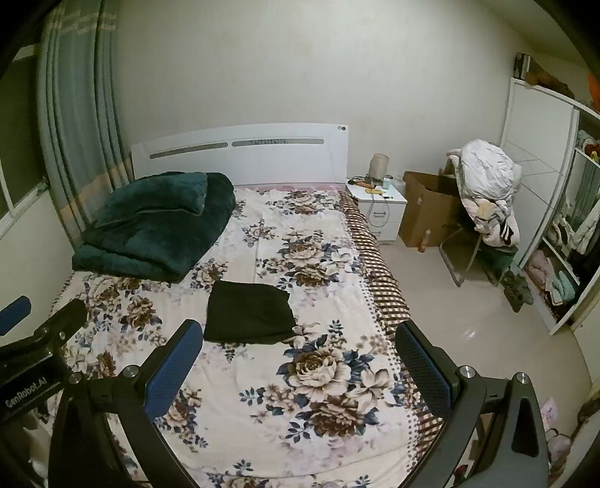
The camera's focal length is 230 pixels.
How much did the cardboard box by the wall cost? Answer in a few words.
Can't tell from the photo.
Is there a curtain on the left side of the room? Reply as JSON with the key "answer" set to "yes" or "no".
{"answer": "yes"}
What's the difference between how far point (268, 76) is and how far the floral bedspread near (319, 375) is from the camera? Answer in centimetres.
The gap is 71.8 cm.
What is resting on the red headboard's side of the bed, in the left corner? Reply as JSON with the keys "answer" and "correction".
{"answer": "a dark green blanket", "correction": "the headboard is white, not red"}
